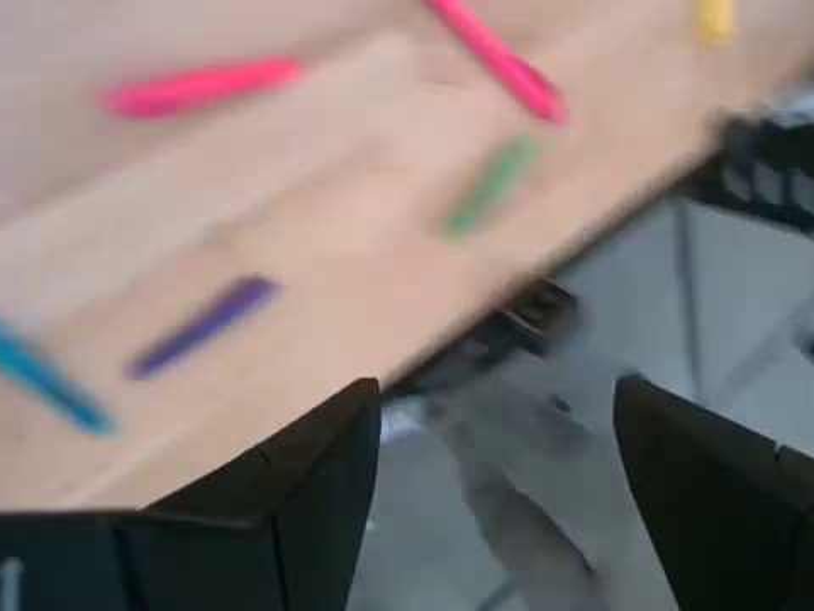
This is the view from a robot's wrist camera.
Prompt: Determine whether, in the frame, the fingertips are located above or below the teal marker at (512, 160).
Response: The fingertips appear below the teal marker at (512, 160) in the frame.

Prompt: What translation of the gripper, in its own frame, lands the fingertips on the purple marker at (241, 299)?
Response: Move the gripper 0.128 m left, 0.043 m down and 0.192 m forward.

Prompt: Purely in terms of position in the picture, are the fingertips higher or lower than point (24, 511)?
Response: The fingertips are higher in the picture.

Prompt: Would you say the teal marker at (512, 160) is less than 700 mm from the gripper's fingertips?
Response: yes

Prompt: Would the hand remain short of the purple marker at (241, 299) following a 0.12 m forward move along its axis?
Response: yes

